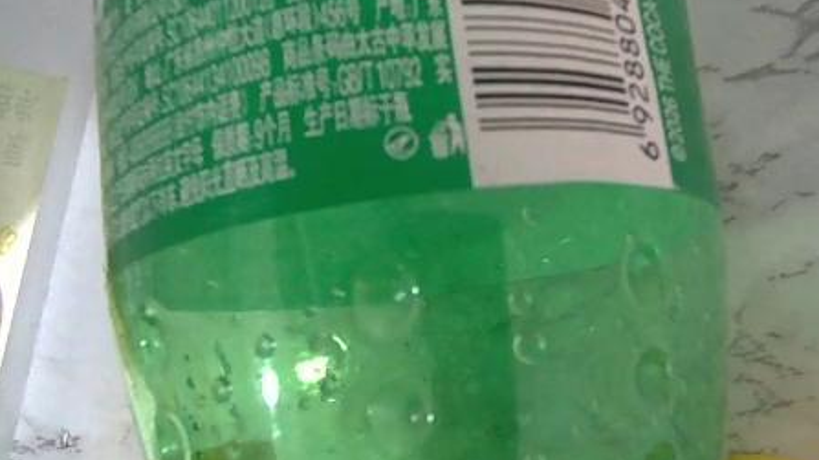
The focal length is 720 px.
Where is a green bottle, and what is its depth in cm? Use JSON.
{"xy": [413, 215], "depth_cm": 6.5}
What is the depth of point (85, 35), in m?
0.13
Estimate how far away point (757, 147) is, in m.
0.10
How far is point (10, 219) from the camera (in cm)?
11.5
